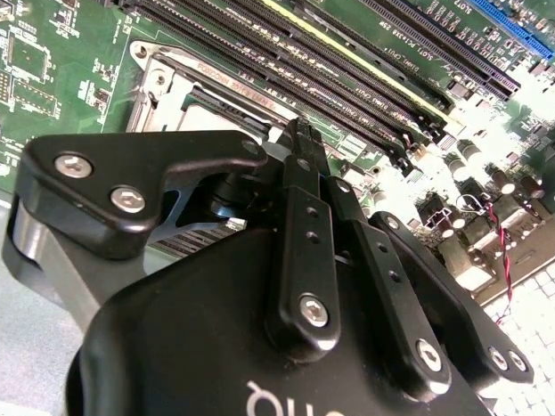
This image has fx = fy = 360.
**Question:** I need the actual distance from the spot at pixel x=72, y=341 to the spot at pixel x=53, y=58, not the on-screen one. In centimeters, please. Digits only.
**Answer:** 13.7

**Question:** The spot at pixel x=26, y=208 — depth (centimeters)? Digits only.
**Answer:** 7.4

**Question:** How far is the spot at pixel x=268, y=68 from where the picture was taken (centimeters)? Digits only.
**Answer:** 15.6

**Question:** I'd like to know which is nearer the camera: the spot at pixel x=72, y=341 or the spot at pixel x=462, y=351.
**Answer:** spot at pixel x=462, y=351

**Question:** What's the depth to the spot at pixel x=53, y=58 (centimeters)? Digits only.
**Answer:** 16.1

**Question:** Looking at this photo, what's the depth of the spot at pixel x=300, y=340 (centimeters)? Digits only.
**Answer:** 6.4

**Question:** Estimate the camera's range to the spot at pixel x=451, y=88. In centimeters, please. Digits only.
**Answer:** 15.9

